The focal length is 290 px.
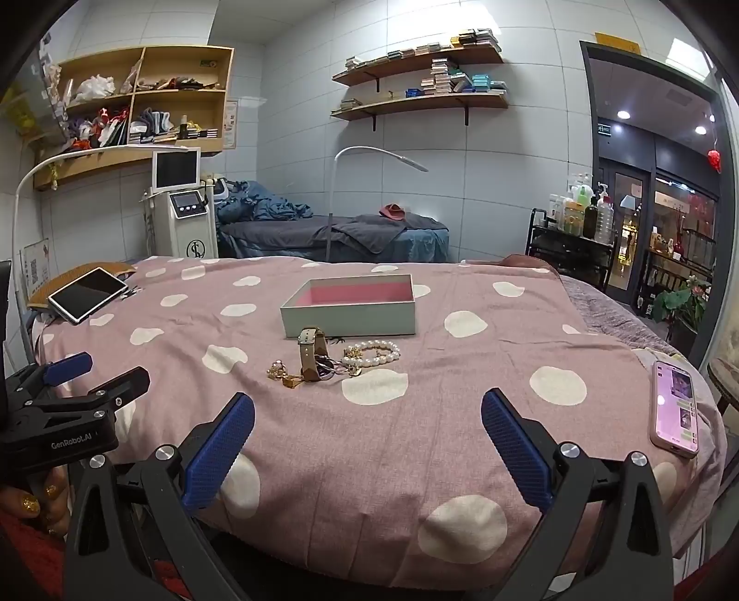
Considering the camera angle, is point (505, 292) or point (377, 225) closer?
point (505, 292)

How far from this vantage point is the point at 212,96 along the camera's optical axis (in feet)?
4.40

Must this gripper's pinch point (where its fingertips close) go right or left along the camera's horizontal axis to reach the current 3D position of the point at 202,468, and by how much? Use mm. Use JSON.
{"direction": "left", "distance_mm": 53}

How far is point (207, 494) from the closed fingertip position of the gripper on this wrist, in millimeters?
86

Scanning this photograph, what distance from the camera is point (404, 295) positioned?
529 millimetres

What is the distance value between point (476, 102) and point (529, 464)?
1.70m

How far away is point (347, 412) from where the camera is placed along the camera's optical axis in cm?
24.8

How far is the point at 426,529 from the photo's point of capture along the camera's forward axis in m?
0.15

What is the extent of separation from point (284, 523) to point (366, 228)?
113.9 cm

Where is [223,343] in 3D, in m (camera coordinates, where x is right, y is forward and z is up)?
(-0.213, 0.374, -0.046)

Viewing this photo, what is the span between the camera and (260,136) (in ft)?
8.32

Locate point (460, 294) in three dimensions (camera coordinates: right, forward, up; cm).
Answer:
(17.3, 51.8, 3.2)

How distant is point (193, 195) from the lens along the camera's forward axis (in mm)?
1397

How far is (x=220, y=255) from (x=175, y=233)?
636 mm

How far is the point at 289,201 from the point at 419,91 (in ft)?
5.29

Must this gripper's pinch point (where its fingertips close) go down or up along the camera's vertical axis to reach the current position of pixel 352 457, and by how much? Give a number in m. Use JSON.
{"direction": "down", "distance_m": 0.078}

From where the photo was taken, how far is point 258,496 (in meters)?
0.18

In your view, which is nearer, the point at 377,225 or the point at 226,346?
the point at 226,346

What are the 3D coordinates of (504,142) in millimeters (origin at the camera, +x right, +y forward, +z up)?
(737, 1214, 918)

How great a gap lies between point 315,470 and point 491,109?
1.75 m

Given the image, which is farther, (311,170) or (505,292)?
(311,170)

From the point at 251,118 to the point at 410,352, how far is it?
130.81 inches

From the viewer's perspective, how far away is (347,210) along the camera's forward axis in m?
2.07

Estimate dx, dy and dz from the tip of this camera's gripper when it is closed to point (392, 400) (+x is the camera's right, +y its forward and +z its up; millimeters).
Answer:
(21, 132, -48)

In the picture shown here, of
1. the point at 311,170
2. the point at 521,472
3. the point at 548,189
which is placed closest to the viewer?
the point at 521,472

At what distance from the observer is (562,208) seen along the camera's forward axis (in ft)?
2.76

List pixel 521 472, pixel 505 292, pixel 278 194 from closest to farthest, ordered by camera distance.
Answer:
1. pixel 521 472
2. pixel 505 292
3. pixel 278 194
